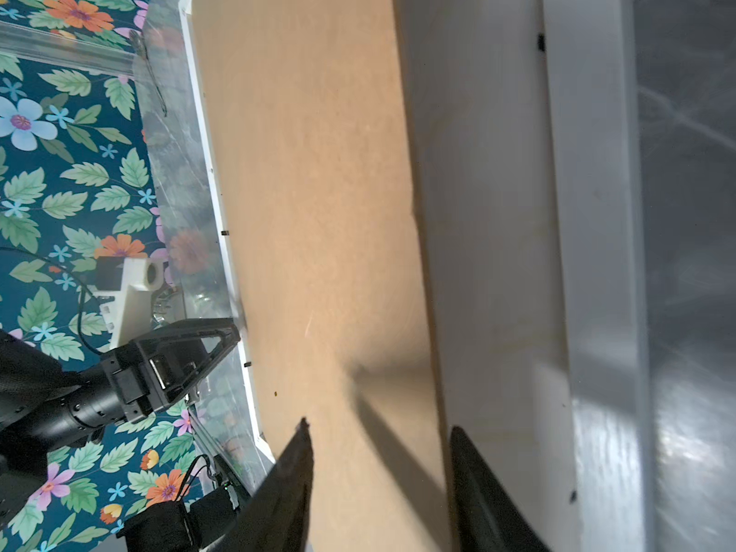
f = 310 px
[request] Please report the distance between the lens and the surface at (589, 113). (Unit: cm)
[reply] 10.4 cm
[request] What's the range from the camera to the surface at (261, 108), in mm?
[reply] 144 mm
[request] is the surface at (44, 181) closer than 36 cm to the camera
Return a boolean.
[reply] false
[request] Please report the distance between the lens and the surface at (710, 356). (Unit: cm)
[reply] 9.4 cm
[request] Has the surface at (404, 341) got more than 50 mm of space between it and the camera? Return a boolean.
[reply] true
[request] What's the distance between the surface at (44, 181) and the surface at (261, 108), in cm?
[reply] 74.9 cm
